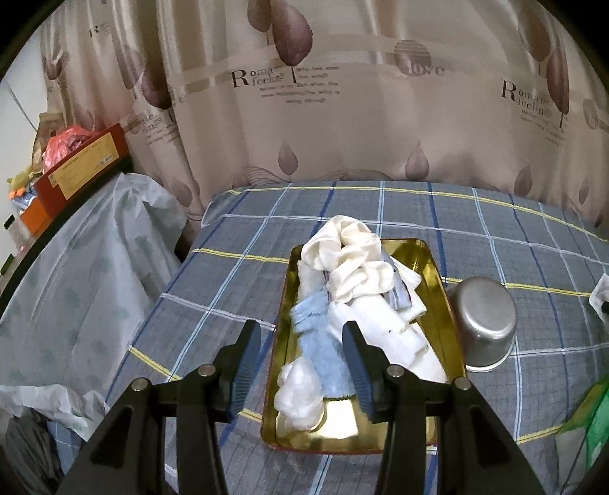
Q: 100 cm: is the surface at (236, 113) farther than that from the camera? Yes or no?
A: no
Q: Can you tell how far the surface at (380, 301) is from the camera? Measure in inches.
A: 7.3 in
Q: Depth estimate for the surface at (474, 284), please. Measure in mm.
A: 213 mm
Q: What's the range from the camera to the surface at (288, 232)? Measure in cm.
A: 39.7 cm
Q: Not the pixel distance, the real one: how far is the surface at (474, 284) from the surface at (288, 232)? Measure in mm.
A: 297 mm
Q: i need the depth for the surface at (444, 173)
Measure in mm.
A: 396 mm
